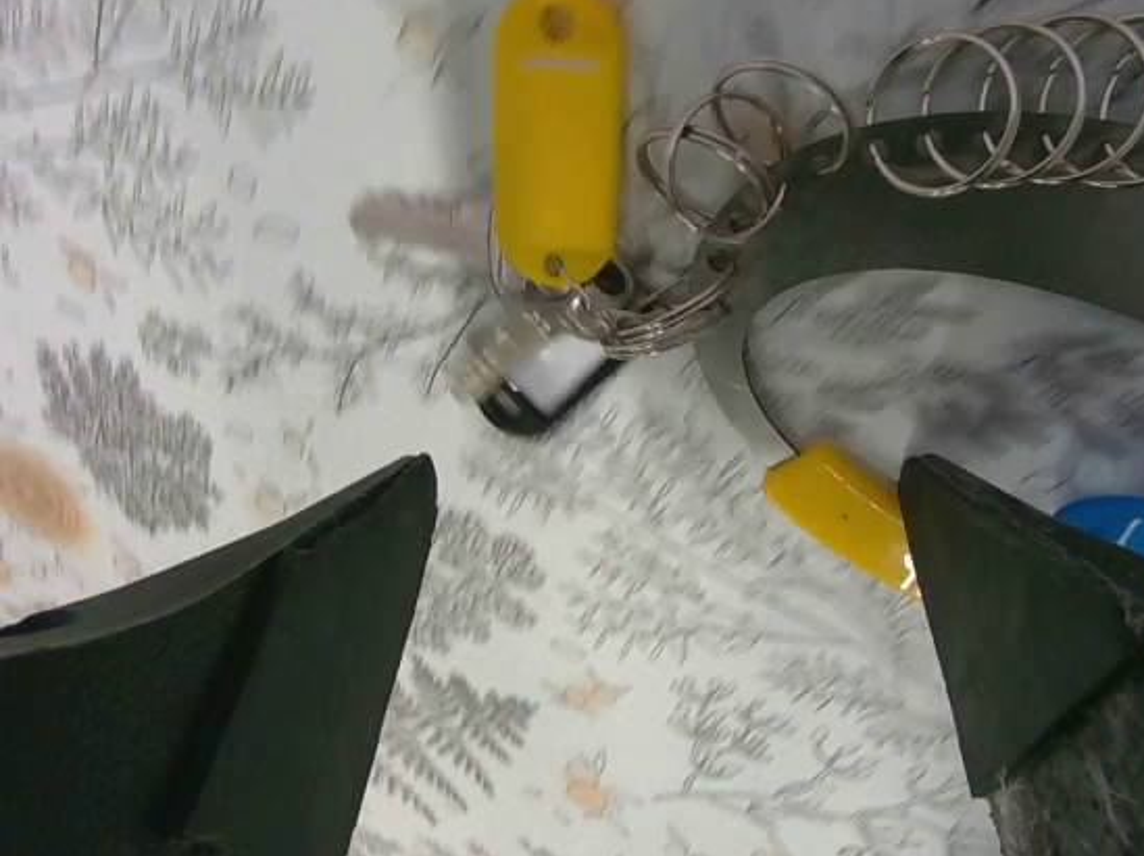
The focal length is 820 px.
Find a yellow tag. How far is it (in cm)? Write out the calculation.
Pixel: (557, 36)
Edge pixels: (494, 133), (619, 133)
Size in the image = 619 - 494 = 125 px
Actual size ≈ 1.9 cm
Depth = focal length · actual size / size in the image = 820 · 1.9 / 125 = 12.5 cm
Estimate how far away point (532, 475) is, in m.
0.181
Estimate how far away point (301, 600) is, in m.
0.096
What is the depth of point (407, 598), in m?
0.132
